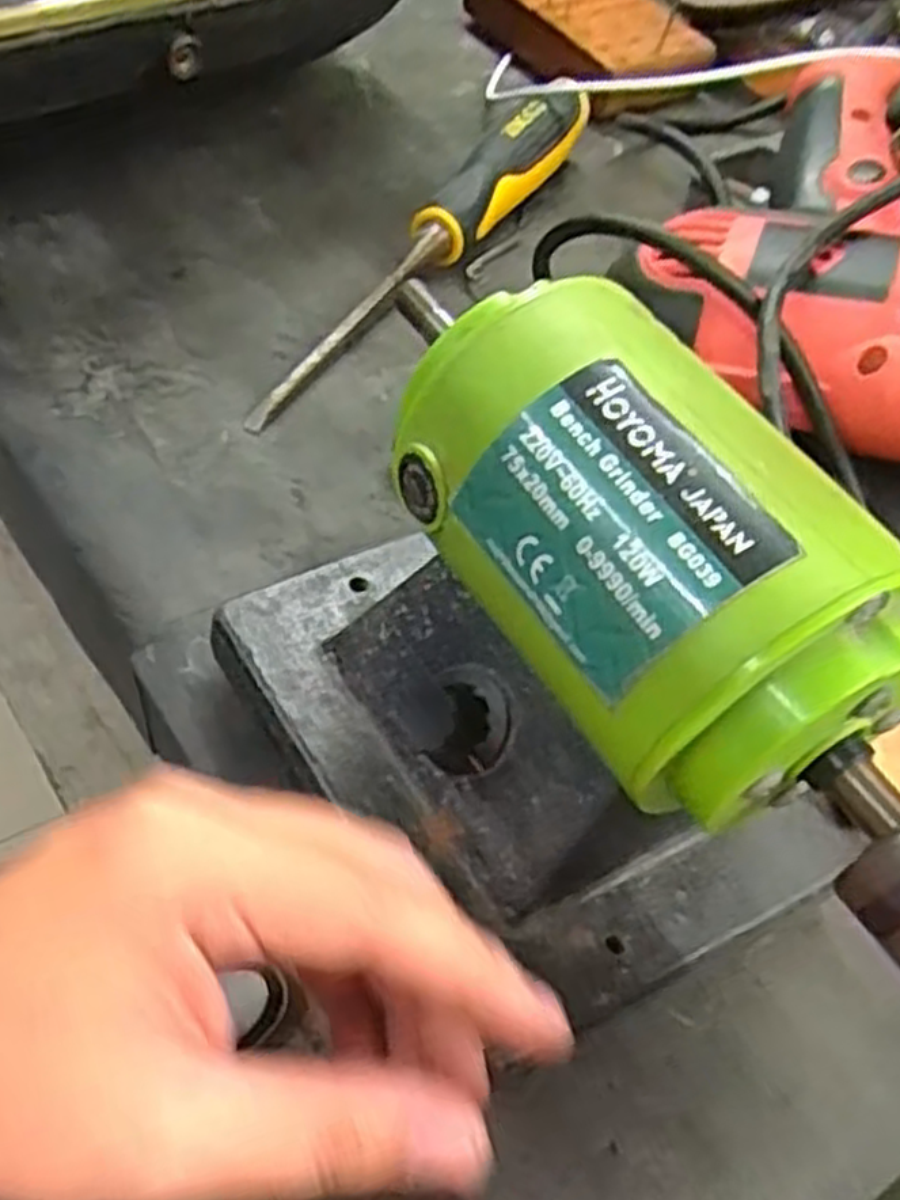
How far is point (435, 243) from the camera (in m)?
0.406
